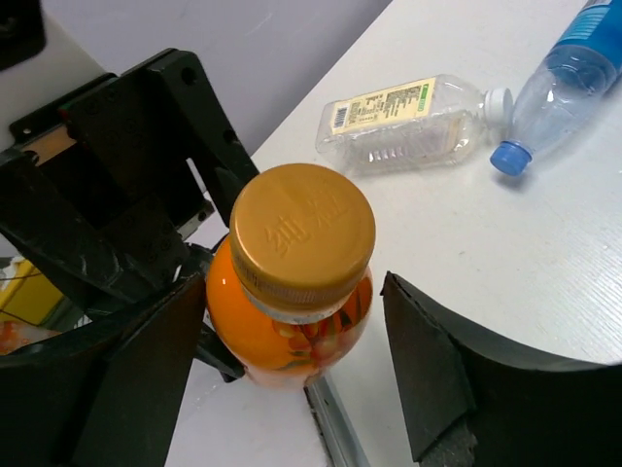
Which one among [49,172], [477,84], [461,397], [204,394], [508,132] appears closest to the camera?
[461,397]

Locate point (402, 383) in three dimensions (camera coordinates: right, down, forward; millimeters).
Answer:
(30, 47, 123)

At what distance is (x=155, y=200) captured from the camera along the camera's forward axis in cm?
19.1

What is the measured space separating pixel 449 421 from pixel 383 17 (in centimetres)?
71.6

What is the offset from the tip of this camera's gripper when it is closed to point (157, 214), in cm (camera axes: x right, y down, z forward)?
(-7.2, -2.9, 4.5)

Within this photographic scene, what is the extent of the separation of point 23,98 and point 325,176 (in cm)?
12.3

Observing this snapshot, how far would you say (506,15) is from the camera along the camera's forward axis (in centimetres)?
48.0

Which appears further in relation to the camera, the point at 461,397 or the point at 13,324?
the point at 13,324

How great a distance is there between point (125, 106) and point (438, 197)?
1.182 ft

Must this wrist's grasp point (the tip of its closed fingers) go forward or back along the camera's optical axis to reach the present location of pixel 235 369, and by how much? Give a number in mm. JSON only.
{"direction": "forward", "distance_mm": 19}

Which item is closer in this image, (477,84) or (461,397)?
(461,397)

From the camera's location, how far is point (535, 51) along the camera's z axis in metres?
0.433

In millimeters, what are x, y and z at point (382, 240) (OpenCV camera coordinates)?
(88, 2, 470)

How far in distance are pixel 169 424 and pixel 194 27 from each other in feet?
2.140

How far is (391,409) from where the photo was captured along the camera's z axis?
38.1 centimetres

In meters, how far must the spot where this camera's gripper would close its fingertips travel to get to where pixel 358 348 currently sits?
0.309

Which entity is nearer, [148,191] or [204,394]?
[148,191]

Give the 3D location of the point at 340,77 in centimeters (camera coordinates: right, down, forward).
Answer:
(5.1, -28.2, 66.2)

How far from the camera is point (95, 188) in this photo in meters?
0.174

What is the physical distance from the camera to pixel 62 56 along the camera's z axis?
0.488 ft

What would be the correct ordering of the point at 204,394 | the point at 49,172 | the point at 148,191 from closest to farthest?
the point at 49,172, the point at 148,191, the point at 204,394

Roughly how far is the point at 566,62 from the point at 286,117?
0.511m

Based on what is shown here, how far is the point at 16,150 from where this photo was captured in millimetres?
133

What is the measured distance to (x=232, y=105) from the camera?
0.711m

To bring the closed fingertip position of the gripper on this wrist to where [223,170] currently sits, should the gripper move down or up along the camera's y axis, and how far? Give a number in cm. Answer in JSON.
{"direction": "up", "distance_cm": 5.0}

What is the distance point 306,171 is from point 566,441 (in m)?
0.081

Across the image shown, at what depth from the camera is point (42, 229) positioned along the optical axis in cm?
13.6
